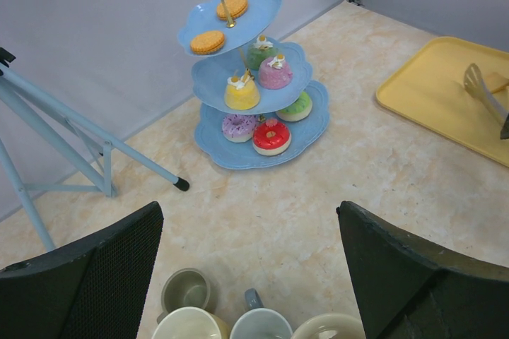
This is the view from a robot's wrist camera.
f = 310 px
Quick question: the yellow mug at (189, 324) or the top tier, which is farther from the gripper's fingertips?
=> The top tier.
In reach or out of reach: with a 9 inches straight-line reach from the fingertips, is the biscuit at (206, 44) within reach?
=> No.
